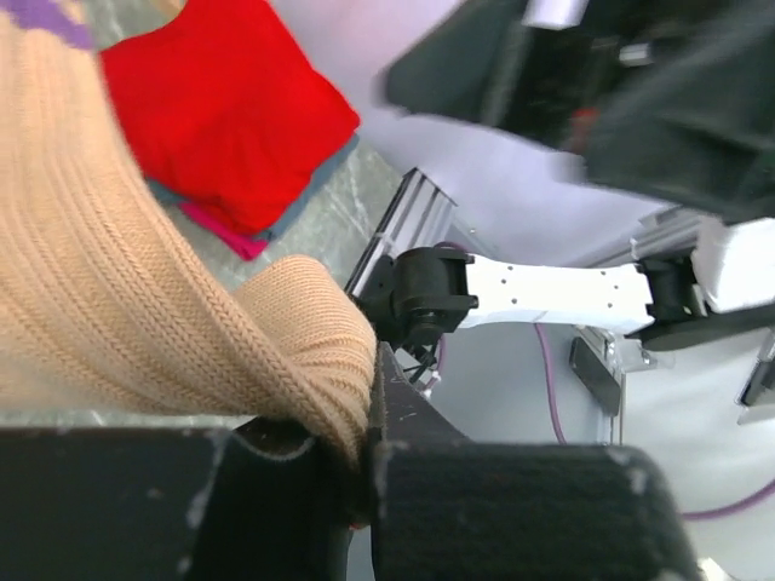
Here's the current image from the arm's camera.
With the camera turning rightward, would whatever is at the centre of the current view leave the shot later or earlier than the red sock @ <230, 120>? Later.
Should a stitched panorama frame go on the right or left edge to reveal more space on the side of the gripper opposite the tan sock @ <116, 320>? Right.
